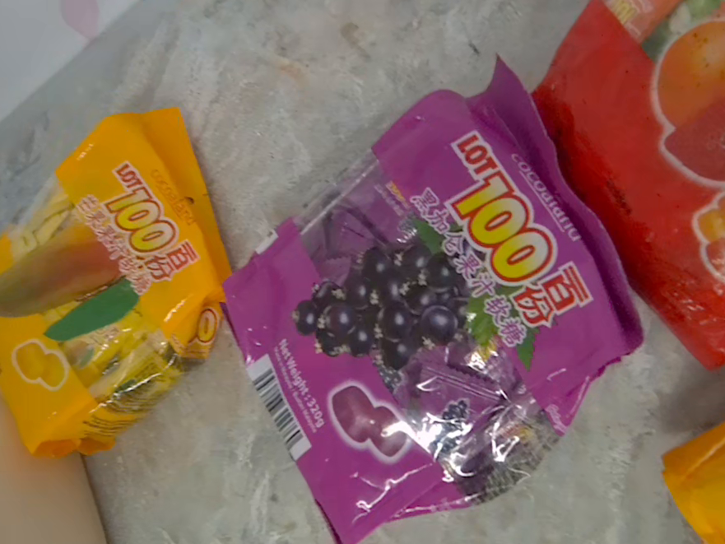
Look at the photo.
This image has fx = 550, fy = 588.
**Question:** To slide the purple grape-printed pack at pixel (434, 317) until it touches the yellow pack at pixel (94, 293), which way, left or right, must the purple grape-printed pack at pixel (434, 317) be pushed as seen in the image?
**Answer:** left

**Question:** Pulling the yellow pack at pixel (94, 293) toward the side edge of the photo it's closest to: right or left?
**Answer:** left

